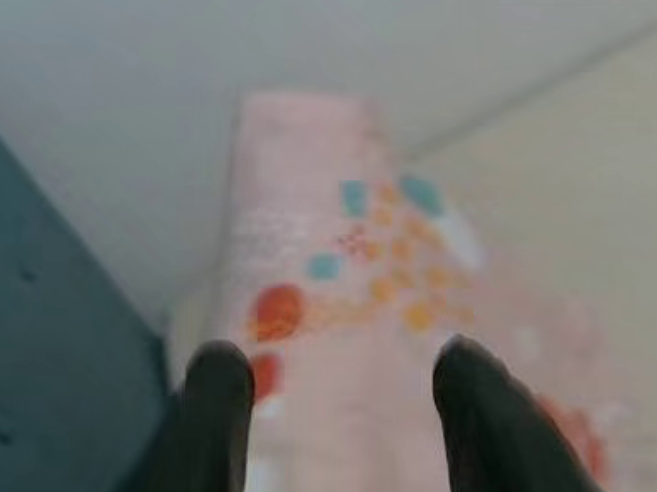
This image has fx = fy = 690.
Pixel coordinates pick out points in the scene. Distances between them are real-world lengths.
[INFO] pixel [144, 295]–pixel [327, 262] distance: 57.7 centimetres
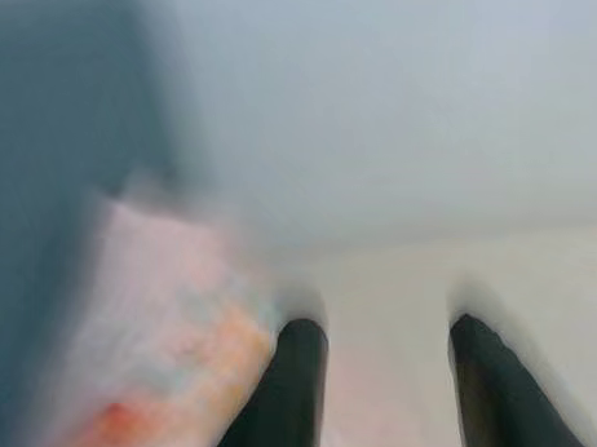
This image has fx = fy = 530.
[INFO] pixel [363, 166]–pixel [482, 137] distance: 18.3 centimetres
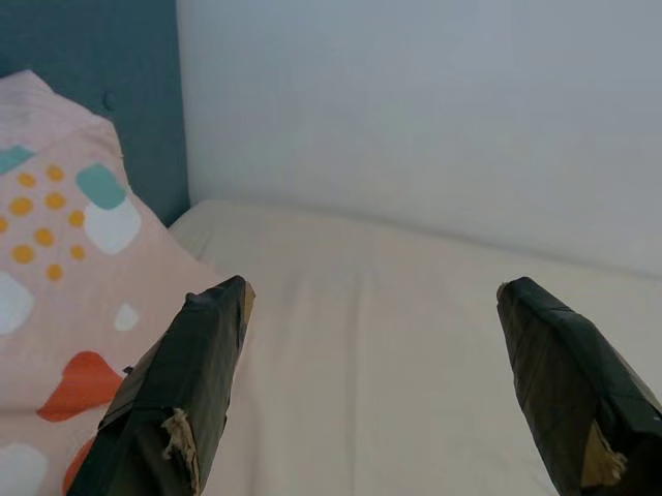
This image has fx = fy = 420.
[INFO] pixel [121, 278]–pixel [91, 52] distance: 33.0 centimetres
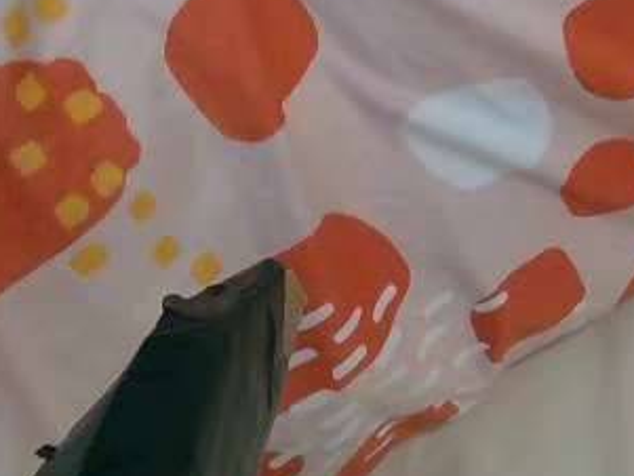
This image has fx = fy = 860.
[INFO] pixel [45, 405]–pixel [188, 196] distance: 6.8 centimetres
